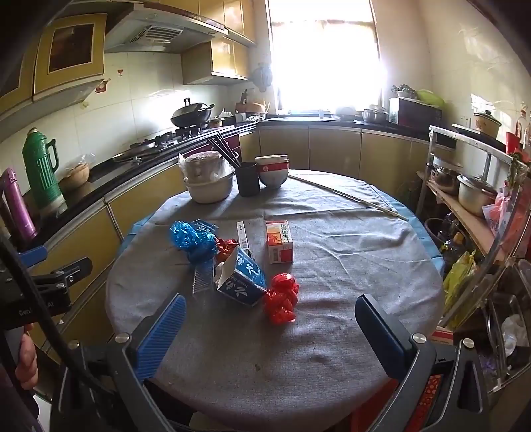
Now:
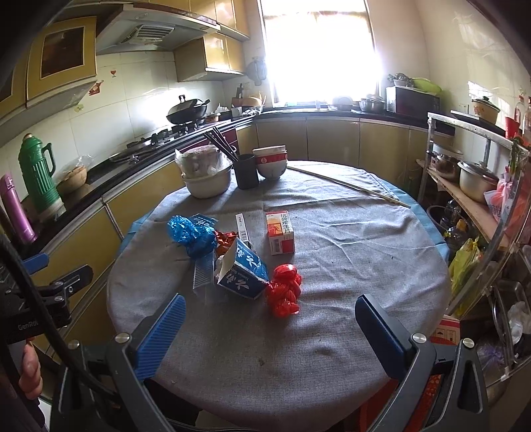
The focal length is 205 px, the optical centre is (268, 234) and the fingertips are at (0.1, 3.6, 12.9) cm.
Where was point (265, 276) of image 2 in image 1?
[263, 284]
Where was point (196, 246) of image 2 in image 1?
[196, 251]
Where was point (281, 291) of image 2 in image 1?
[278, 299]
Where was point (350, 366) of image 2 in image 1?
[343, 373]
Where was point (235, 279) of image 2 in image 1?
[234, 286]
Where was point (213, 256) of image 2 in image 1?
[213, 262]
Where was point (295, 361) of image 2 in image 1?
[290, 367]
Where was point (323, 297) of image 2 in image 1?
[318, 306]
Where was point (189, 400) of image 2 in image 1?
[185, 402]
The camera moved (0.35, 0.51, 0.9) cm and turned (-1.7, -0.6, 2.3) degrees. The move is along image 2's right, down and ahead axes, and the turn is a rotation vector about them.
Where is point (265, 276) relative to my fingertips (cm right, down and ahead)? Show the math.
Same point in image 1: (263, 284)
Lens distortion: small
With the camera's turn undone = (263, 284) rotated by (1.7, 0.6, -2.3) degrees = (267, 278)
Parallax in x = 267 - 265 = 2 px, too small to triangulate
Depth by eye ≈ 31.6 cm
Right of the camera = (x - centre x) × depth / focal length = (265 - 268) × 31.6 / 205 = -0.5 cm
Down from the camera = (y - centre y) × depth / focal length = (276 - 234) × 31.6 / 205 = 6.5 cm
Offset = (right, down, depth) - fingertips = (-0.5, 6.5, 31.6) - (0.1, 3.6, 12.9) = (-0.6, 2.9, 18.7) cm
Between the fingers? no
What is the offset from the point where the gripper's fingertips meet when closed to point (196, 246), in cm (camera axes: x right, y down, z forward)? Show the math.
Same point in image 1: (196, 251)
Lens distortion: small
With the camera's turn undone = (196, 251) rotated by (1.7, 0.6, -2.3) degrees = (199, 248)
Parallax in x = 199 - 196 = 3 px, too small to triangulate
Depth by eye ≈ 35.6 cm
Right of the camera ≈ -13.2 cm
Down from the camera ≈ 2.1 cm
Offset = (right, down, depth) - fingertips = (-13.2, 2.1, 35.6) - (0.1, 3.6, 12.9) = (-13.3, -1.5, 22.7) cm
Between the fingers? no
